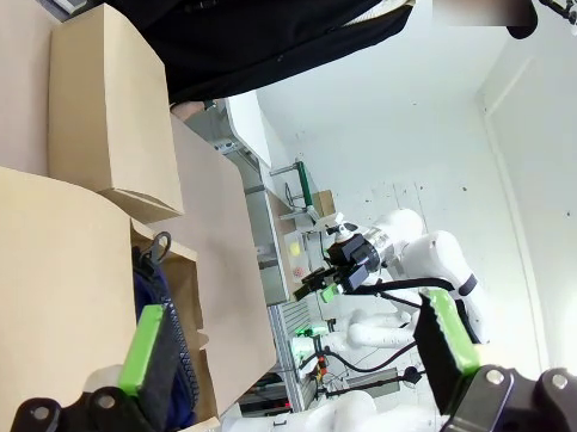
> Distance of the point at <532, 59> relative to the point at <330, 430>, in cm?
245.3 cm
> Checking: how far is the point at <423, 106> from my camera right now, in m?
3.407 m
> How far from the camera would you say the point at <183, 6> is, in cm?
66.4 cm
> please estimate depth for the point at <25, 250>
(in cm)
27.5 cm
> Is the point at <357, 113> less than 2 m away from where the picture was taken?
No
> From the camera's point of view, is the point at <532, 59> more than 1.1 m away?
Yes
